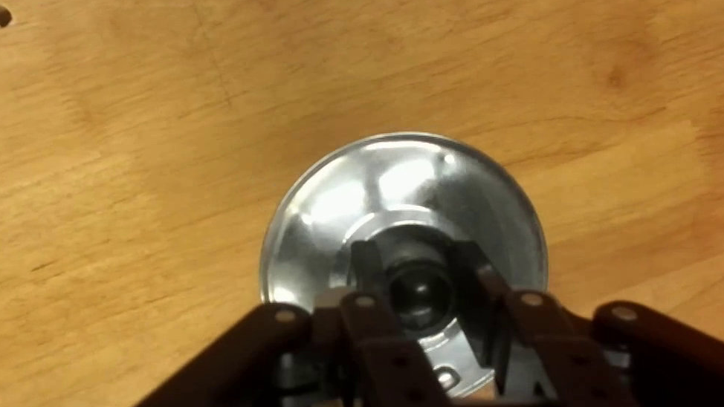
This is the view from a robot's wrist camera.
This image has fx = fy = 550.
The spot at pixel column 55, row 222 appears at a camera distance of twenty-four centimetres.
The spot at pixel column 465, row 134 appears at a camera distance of twenty-six centimetres.
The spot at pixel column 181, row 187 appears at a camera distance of twenty-four centimetres.
